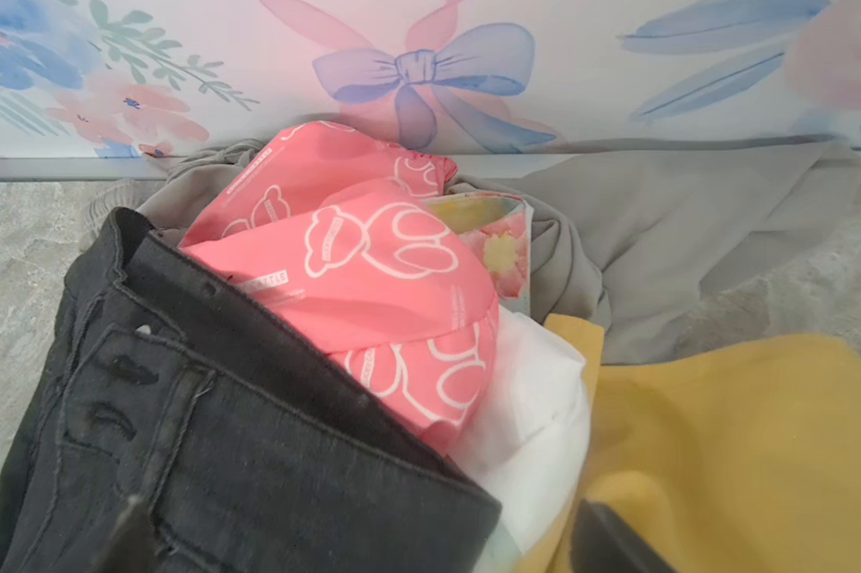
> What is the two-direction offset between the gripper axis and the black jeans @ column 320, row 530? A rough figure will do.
Left 0.01 metres; down 0.07 metres.
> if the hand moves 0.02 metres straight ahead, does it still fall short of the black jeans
Yes.
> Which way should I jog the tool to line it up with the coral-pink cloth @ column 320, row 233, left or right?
Left.
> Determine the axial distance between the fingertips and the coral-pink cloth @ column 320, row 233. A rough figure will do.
0.14 metres.
